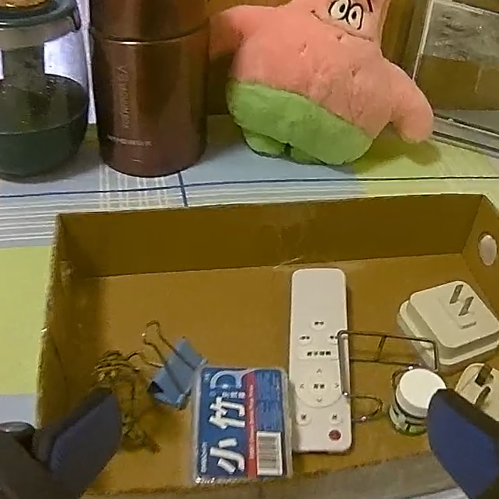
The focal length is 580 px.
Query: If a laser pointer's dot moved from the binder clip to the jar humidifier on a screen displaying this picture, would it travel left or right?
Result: Left.
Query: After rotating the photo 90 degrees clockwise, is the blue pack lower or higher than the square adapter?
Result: Higher.
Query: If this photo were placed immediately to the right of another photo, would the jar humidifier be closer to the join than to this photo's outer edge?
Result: Yes.
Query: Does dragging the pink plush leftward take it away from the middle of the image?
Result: No.
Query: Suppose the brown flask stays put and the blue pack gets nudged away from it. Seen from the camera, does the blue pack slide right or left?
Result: Right.
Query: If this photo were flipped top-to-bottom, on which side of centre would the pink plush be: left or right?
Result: Right.
